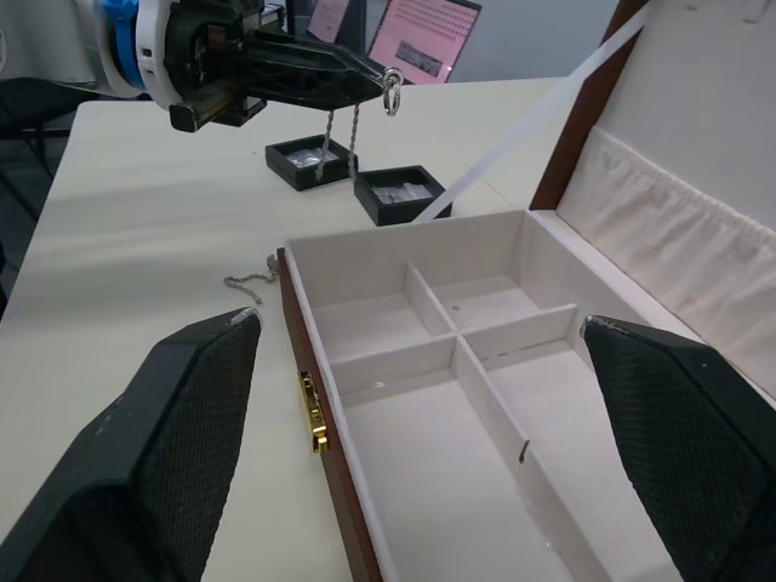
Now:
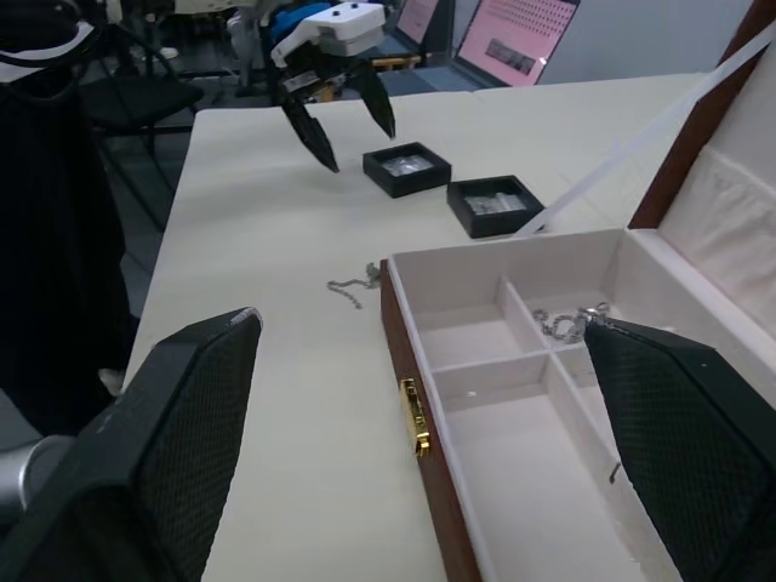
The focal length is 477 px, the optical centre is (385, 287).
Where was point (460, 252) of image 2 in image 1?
[361, 238]
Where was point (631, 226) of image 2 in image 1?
[531, 207]
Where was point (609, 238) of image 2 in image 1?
[511, 220]
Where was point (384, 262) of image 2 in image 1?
[281, 251]
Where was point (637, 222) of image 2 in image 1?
[537, 203]
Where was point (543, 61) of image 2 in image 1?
[450, 63]
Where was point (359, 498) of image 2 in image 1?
[257, 508]
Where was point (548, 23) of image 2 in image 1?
[453, 27]
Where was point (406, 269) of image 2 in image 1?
[303, 256]
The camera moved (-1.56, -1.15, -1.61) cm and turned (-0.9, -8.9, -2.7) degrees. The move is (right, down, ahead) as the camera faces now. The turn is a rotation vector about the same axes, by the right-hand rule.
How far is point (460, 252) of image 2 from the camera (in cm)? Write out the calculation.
Same point in image 1: (361, 238)
Lens distortion: small
With the camera's turn undone = (361, 238) rotated by (0.9, 8.9, 2.7) degrees = (438, 231)
Parallax in x = 438 - 460 = -22 px
Pixels from centre = 438 - 385 = 53 px
Depth = (focal length × move right - pixels from centre × move ahead) / parallax = (477 × (-1.56) - 53 × (-1.61)) / (-22) = (-744.12 - (-85.33)) / (-22) = -658.79 / (-22) = 29.9 cm
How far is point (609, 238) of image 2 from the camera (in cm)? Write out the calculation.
Same point in image 1: (511, 220)
Lens distortion: small
With the camera's turn undone = (511, 220) rotated by (0.9, 8.9, 2.7) degrees = (598, 217)
Parallax in y = 217 - 238 = -21 px
Pixels from centre = 217 - 287 = -70 px
Depth = (focal length × move down - pixels from centre × move ahead) / parallax = (477 × (-1.15) - (-70) × (-1.61)) / (-21) = (-548.55 - 112.7) / (-21) = -661.25 / (-21) = 31.5 cm
